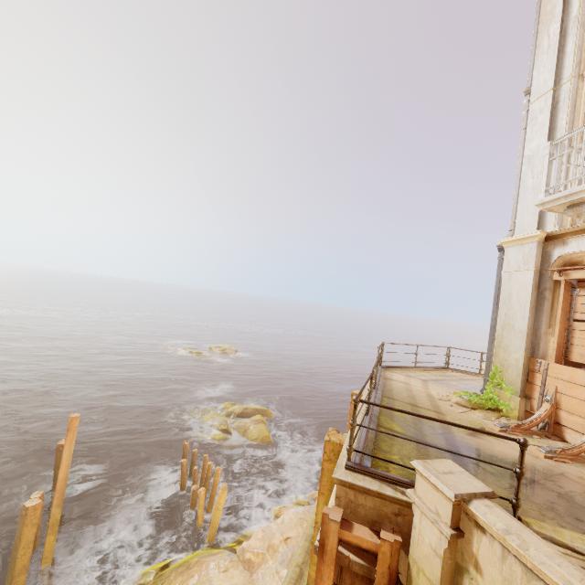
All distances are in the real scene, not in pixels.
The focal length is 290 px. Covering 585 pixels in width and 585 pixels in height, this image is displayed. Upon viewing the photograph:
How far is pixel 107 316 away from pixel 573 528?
89328 mm

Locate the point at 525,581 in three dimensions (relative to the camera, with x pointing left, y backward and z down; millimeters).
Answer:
(-1830, -2301, 2276)

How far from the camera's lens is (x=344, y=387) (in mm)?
39812

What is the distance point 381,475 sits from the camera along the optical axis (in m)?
3.96

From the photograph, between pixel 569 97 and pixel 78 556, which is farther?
pixel 78 556

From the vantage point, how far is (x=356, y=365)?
2186 inches

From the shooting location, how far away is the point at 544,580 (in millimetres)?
2184

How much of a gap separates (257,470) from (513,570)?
19.1 metres

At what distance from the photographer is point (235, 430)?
71.2 feet

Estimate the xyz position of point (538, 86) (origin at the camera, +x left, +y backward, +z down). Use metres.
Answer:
(-6.78, -8.05, -5.67)

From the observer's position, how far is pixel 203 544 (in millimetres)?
12562

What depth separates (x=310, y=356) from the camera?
58594mm

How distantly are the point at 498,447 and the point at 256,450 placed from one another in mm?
17625

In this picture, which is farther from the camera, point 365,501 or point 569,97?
point 569,97

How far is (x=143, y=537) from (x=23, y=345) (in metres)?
41.0

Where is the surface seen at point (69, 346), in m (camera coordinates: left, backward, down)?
(32.17, -42.28, 7.86)

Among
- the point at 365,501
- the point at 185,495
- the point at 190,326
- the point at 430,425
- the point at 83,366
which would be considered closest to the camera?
the point at 365,501

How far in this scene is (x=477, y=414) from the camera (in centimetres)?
741

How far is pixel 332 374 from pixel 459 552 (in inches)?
1757

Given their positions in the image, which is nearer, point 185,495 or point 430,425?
point 430,425

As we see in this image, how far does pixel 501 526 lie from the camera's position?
253cm

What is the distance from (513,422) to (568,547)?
15.0 feet

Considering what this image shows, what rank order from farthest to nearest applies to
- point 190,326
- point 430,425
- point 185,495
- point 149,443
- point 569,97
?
point 190,326
point 149,443
point 185,495
point 569,97
point 430,425
